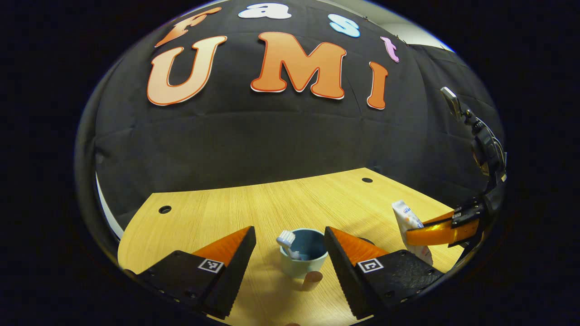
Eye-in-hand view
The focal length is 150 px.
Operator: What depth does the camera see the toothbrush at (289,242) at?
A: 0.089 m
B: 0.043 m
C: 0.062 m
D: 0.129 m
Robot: D
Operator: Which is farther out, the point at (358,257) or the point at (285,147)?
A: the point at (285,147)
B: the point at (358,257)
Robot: A
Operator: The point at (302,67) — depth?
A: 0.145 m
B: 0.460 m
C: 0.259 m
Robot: B
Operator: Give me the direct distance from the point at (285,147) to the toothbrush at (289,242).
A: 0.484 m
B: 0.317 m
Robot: A
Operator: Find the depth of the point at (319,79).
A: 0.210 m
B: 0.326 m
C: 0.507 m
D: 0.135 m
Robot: C
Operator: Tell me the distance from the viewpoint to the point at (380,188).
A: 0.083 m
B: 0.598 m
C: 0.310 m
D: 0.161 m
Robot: B
